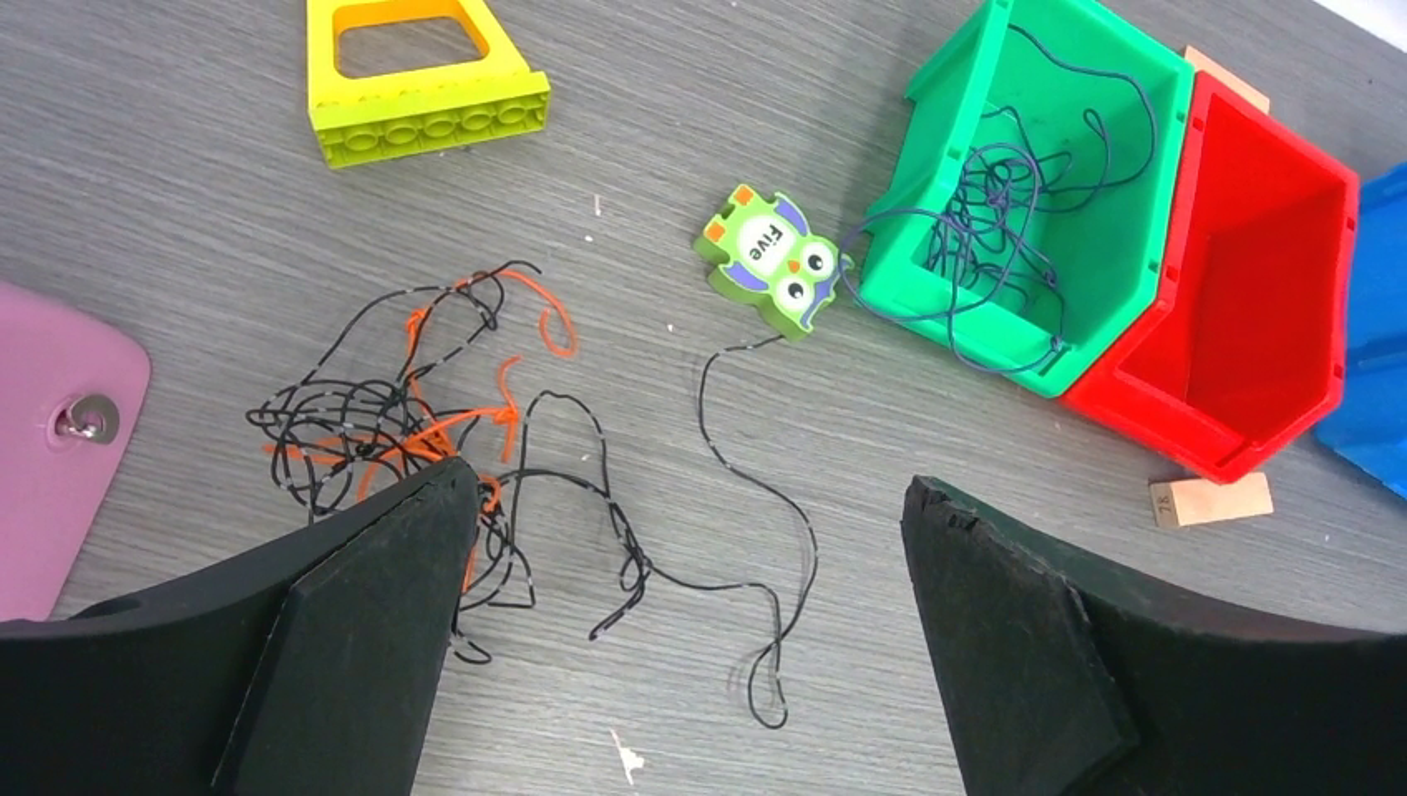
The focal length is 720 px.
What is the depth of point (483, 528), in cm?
29.7
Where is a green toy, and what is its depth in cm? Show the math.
Pixel: (778, 274)
Edge pixels: (714, 219), (831, 298)
Size in pixels = sqrt((831 - 714)**2 + (298 - 219)**2) = 141 px
Actual size ~ 6.7 cm
Distance from the camera = focal length * actual size / size in pixels = 720 * 6.7 / 141 = 34.2 cm
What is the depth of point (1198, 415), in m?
0.364
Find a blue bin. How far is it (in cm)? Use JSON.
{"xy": [1364, 430], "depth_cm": 41.5}
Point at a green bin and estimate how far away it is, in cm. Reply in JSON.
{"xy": [989, 73], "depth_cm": 32.1}
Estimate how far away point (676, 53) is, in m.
0.365
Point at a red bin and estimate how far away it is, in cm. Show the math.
Pixel: (1213, 382)
Edge pixels: (1173, 460), (1308, 142)
Size in pixels = sqrt((1308 - 1173)**2 + (460 - 142)**2) = 345 px
Actual size ~ 18.5 cm
Distance from the camera = focal length * actual size / size in pixels = 720 * 18.5 / 345 = 38.6 cm
